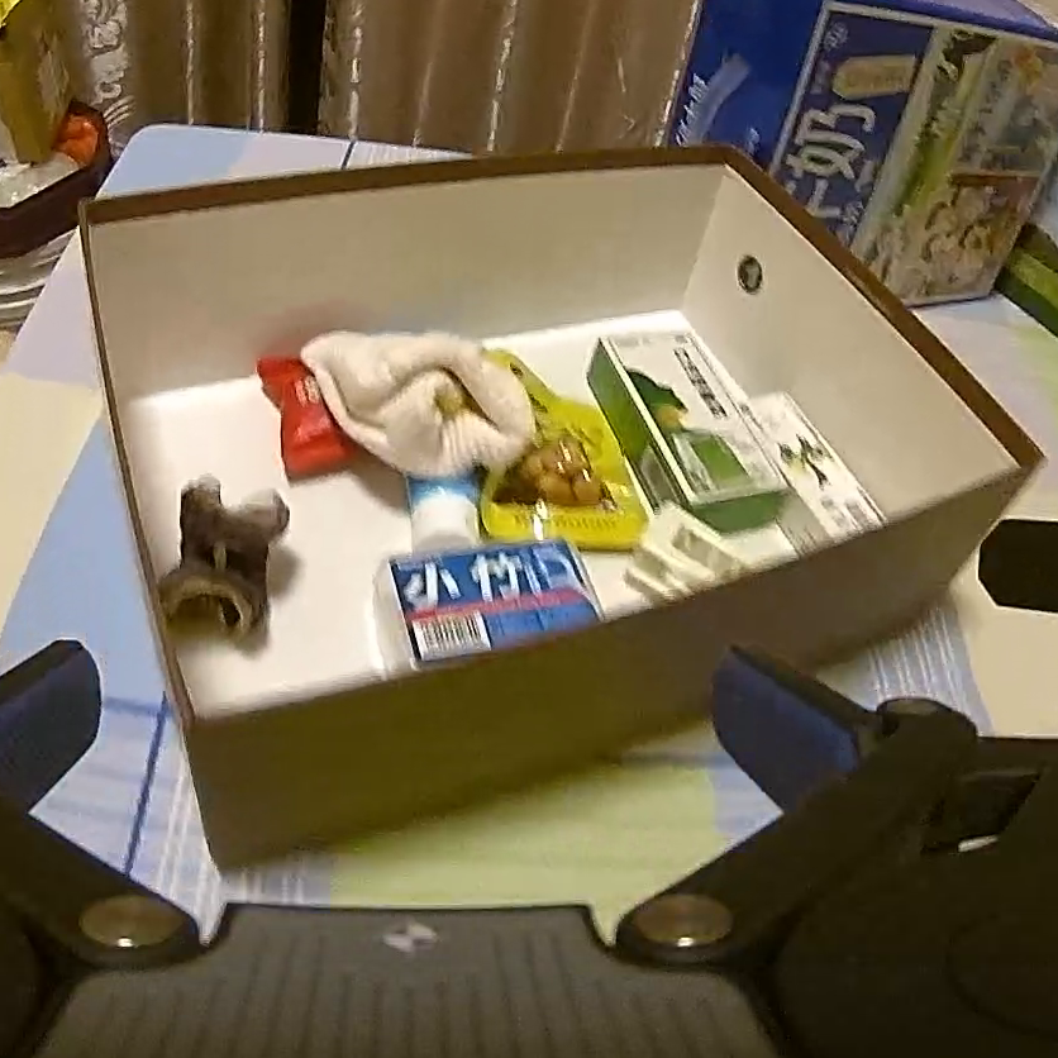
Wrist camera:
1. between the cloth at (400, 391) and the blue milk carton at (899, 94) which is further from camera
the blue milk carton
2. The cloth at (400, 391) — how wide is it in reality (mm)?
about 59 mm
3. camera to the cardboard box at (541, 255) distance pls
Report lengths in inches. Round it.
about 19 in
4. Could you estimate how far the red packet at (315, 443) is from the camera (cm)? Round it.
about 43 cm
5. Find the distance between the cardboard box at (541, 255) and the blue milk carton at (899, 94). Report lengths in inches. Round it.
about 9 in
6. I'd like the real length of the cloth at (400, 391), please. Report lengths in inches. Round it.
about 4 in
